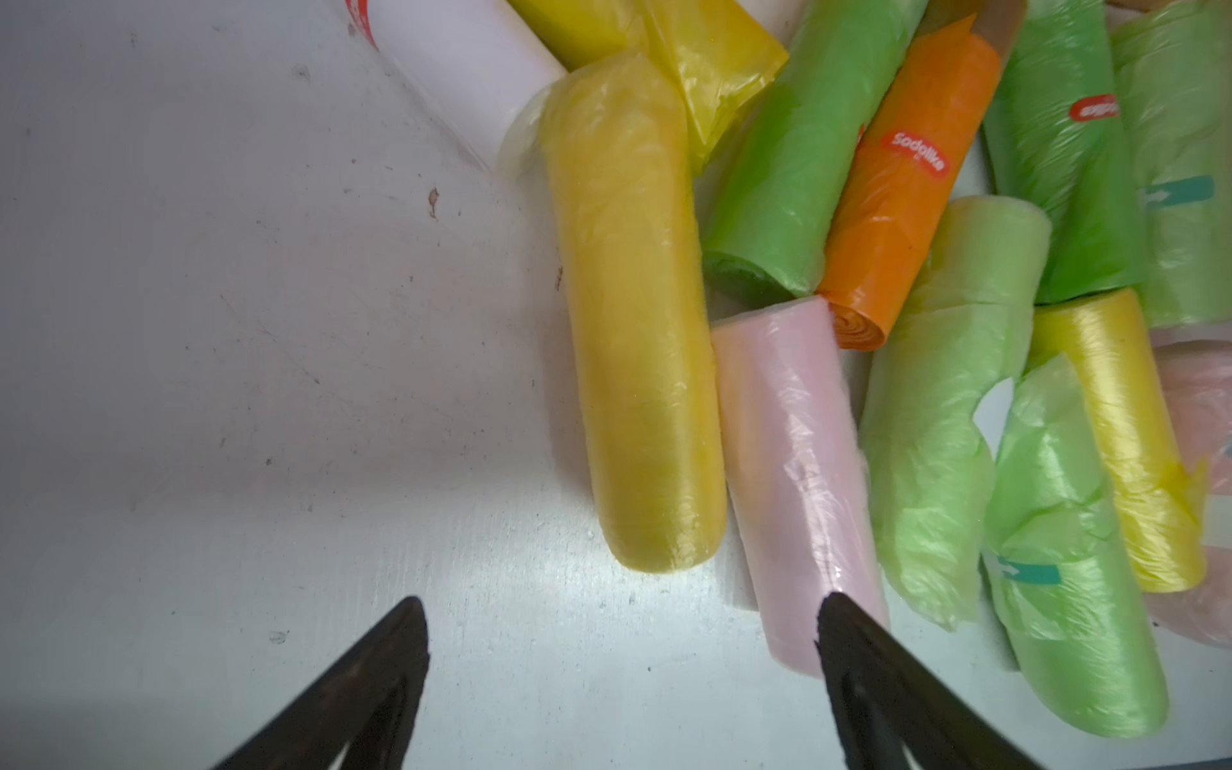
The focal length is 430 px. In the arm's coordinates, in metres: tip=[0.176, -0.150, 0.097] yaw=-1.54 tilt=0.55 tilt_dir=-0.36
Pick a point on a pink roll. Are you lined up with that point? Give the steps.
Pink roll: pixel (794, 467)
Where the gripper would land: (570, 513)
Error right in the image ≈ 0.075 m
Error up in the image ≈ 0.023 m
Image right, in the arm's axes = (cos(yaw), sin(yaw)) = (cos(-1.54), sin(-1.54)) = (0.031, -1.000)
Image up, in the arm's axes = (-sin(yaw), cos(yaw)) = (1.000, 0.031)
Move = error right × image right + error up × image up = 0.075 × (0.031, -1.000) + 0.023 × (1.000, 0.031) = (0.025, -0.074) m
Goal = tip + move = (0.176, -0.150) + (0.025, -0.074) = (0.201, -0.224) m
Length of the move = √(0.025² + (-0.074)²) = 0.078 m
Lined up (within 0.02 m)? 0.078 ≥ 0.02, so no
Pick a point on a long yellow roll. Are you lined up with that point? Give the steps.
Long yellow roll: pixel (633, 321)
Where the gripper would land: (570, 513)
Error right in the image ≈ 0.015 m
Error up in the image ≈ 0.070 m
Image right, in the arm's axes = (cos(yaw), sin(yaw)) = (cos(-1.54), sin(-1.54)) = (0.031, -1.000)
Image up, in the arm's axes = (-sin(yaw), cos(yaw)) = (1.000, 0.031)
Move = error right × image right + error up × image up = 0.015 × (0.031, -1.000) + 0.070 × (1.000, 0.031) = (0.070, -0.013) m
Goal = tip + move = (0.176, -0.150) + (0.070, -0.013) = (0.246, -0.163) m
Length of the move = √(0.070² + (-0.013)²) = 0.071 m
Lined up (within 0.02 m)? 0.071 ≥ 0.02, so no
